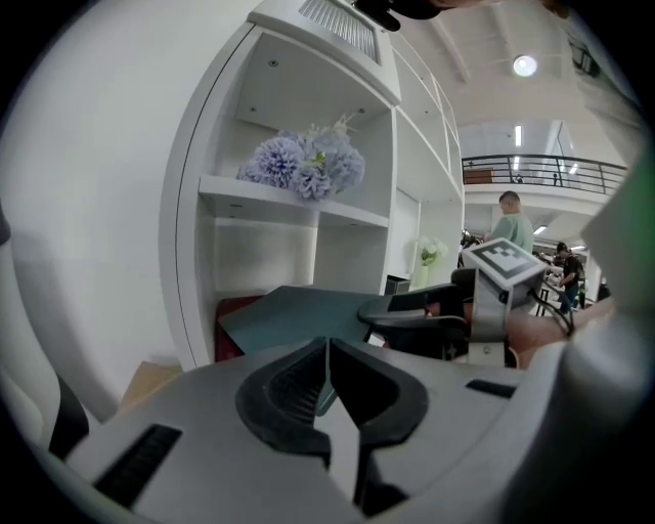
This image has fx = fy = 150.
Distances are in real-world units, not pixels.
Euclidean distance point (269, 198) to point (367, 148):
10 in
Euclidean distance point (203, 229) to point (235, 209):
2 in
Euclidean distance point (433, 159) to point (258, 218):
21 in
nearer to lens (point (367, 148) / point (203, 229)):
Point (203, 229)
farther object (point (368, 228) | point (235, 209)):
Point (368, 228)
